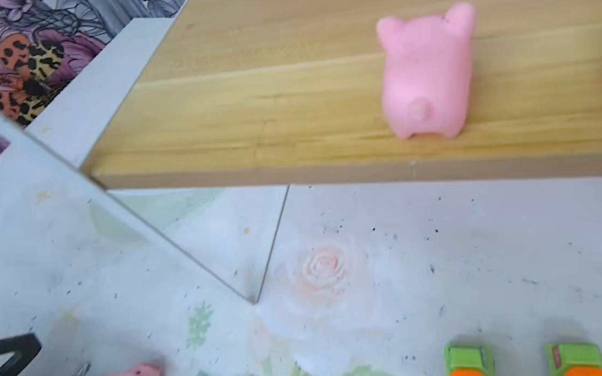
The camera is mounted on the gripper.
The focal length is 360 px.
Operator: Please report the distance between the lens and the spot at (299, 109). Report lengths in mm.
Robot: 158mm
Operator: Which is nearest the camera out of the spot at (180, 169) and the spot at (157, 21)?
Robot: The spot at (180, 169)
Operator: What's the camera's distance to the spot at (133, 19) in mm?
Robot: 711mm
